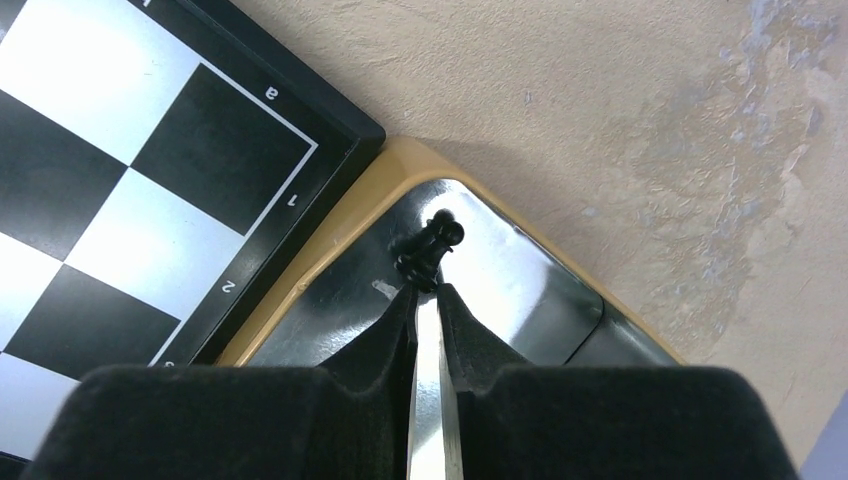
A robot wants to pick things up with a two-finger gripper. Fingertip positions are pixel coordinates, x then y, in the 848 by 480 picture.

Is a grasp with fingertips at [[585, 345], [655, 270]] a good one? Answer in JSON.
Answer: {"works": true}

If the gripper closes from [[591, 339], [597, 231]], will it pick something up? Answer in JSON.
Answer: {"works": false, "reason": "slips"}

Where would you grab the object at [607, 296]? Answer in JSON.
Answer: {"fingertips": [[599, 336], [646, 285]]}

